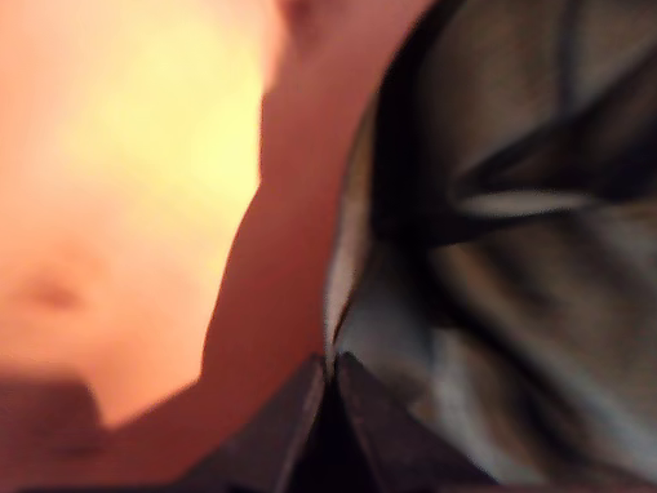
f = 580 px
Need the farther of pixel (292,167) and pixel (340,403) from the camera.
Answer: pixel (292,167)
What distance is pixel (256,168) from the camera at, in mm? Leave out the unit.
Answer: 224
how far away is pixel (236,8) from the camera in this shot
In mm, please. Leave out the unit.
Answer: 229
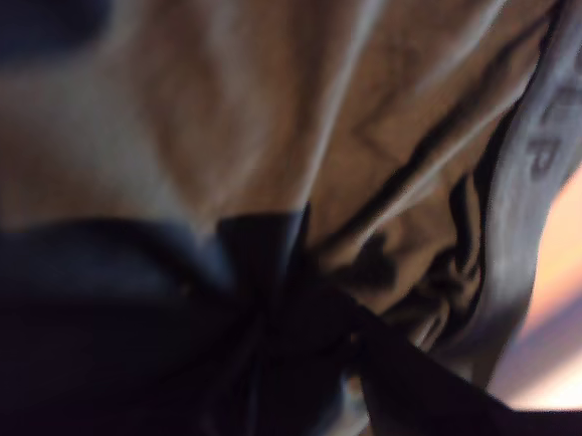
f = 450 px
Need the farther of the grey waistband @ (548,156) and pixel (18,313) from the camera.
Answer: grey waistband @ (548,156)
What distance is pixel (255,230) from the camera at, in mm? Leave out the unit.
Answer: 111
how far away is pixel (80,150) from the camera in this shot
In mm, please. Leave out the unit.
Answer: 85
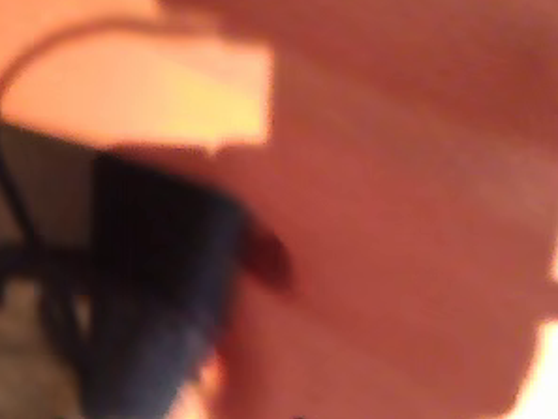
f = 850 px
What distance is pixel (555,335) from the camera at, in mm? Leave out the unit.
Answer: 227
how far away is pixel (136,171) from the camera in this shot
In mm, please. Leave out the unit.
Answer: 240
